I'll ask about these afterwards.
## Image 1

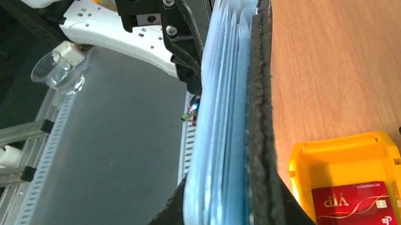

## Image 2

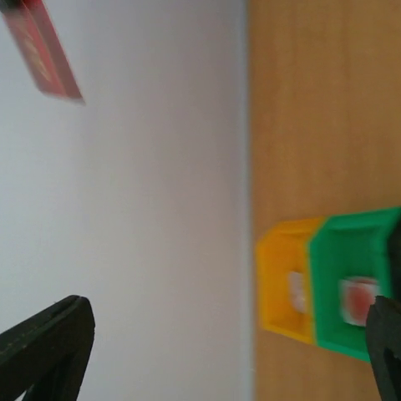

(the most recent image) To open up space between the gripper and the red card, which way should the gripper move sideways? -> Right.
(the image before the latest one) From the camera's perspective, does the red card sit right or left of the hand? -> Right.
